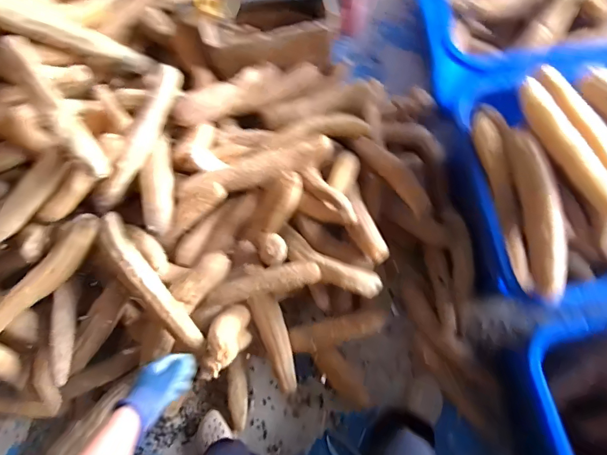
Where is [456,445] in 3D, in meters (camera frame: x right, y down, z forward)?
(0.441, 0.626, 1.222)

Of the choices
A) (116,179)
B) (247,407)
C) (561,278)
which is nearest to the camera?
(561,278)

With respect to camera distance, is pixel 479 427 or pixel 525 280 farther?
pixel 479 427

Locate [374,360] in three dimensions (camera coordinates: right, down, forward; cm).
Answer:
(22.5, 42.0, 134.5)

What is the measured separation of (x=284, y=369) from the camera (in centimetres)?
120.4

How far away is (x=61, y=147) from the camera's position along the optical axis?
3.422 feet

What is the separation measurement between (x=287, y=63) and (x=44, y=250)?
930 mm

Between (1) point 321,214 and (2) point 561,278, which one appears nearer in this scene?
(2) point 561,278

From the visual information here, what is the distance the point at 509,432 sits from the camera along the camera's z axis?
3.906 feet

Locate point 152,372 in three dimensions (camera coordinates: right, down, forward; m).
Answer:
(-0.222, 0.213, 0.636)

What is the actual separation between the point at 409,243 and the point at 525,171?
442 mm

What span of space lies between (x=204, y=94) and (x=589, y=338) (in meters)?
1.272

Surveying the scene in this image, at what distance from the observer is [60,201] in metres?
1.148

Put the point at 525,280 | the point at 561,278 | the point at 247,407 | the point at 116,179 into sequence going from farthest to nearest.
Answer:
the point at 247,407
the point at 116,179
the point at 525,280
the point at 561,278

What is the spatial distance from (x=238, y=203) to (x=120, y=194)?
1.053 feet

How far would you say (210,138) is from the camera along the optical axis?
1.303 m

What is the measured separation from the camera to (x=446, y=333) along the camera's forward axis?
1251mm

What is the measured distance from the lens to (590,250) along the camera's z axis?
1.004 metres

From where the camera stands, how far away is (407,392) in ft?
4.184

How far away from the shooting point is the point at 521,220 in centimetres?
99.5

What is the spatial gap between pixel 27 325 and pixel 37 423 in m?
0.383

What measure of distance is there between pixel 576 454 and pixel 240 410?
2.923 ft

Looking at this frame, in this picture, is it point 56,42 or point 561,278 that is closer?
point 561,278
